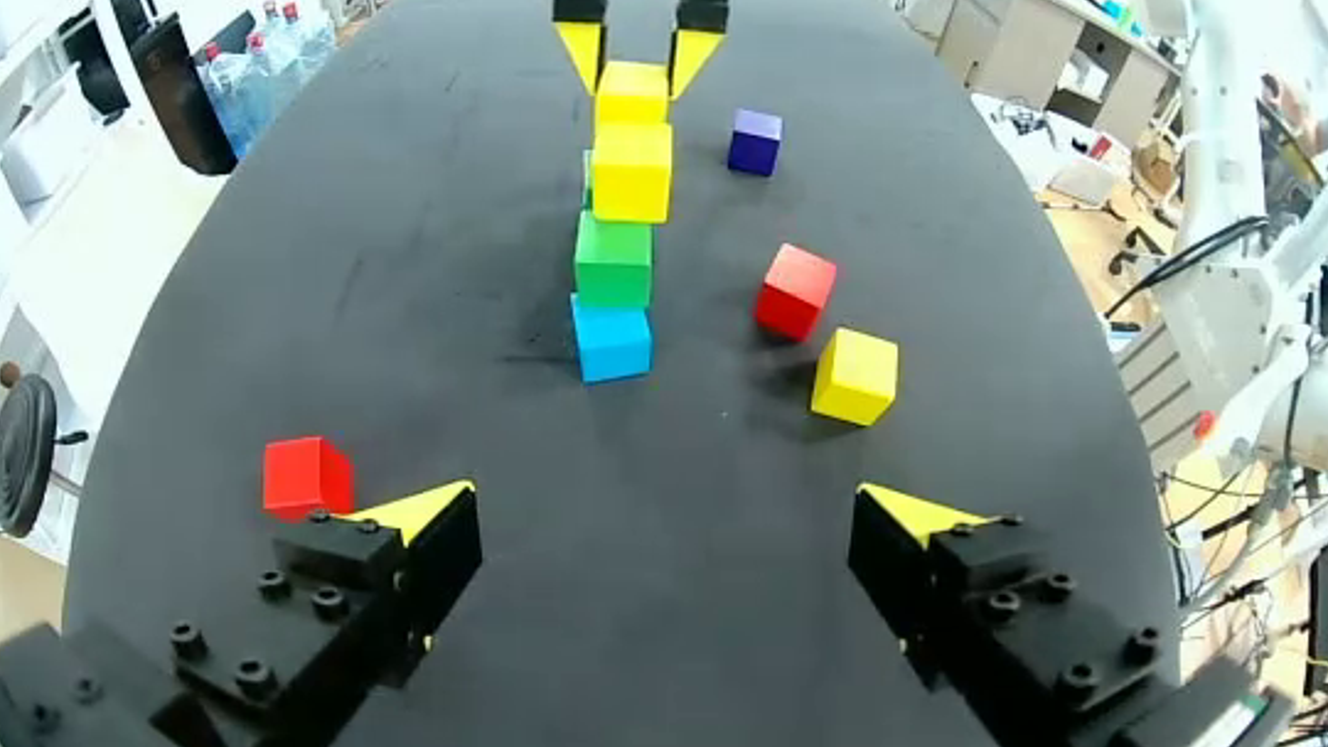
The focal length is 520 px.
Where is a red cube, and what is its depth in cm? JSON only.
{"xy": [795, 291], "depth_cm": 23.6}
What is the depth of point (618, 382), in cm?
23.5
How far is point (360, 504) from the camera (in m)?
0.187
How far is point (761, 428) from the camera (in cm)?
22.6
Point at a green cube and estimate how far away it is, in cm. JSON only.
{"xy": [608, 249], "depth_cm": 20.4}
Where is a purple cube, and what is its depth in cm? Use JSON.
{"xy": [756, 131], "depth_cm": 31.0}
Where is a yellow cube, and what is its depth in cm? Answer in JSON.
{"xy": [861, 367], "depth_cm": 21.3}
